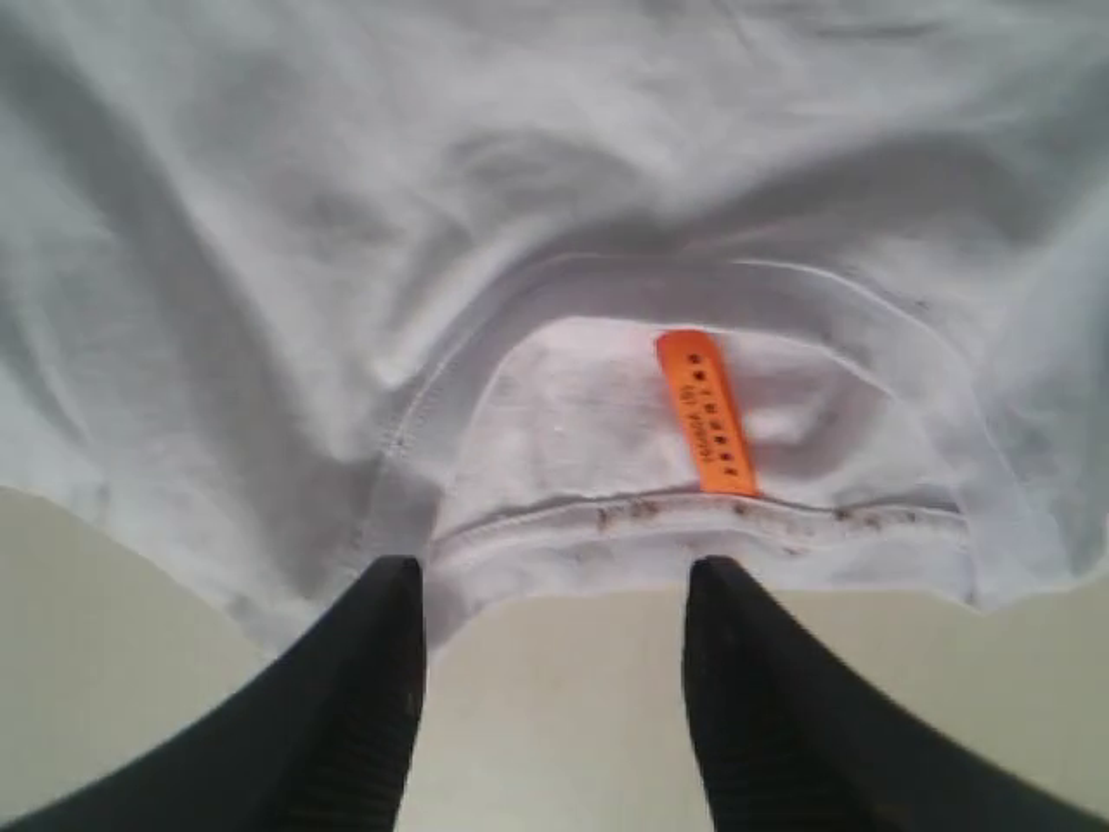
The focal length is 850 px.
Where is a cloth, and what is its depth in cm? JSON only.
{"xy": [349, 260], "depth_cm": 21.1}
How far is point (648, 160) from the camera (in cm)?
21.0
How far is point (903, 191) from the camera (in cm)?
21.0
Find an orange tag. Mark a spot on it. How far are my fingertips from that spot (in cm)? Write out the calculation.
Where the fingertips would meet: pixel (562, 620), depth ~ 12.0 cm
Orange tag: pixel (690, 359), depth ~ 21.5 cm
Ahead = object depth - fingertip depth = 21.5 - 12.0 = 9.5 cm
Right of the fingertips ~ 3.4 cm
Down from the fingertips ~ -3.9 cm
Distance = sqrt(ahead**2 + right**2 + down**2) = sqrt(9.5**2 + 3.4**2 + (-3.9)**2) = 10.8 cm
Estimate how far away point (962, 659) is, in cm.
25.6
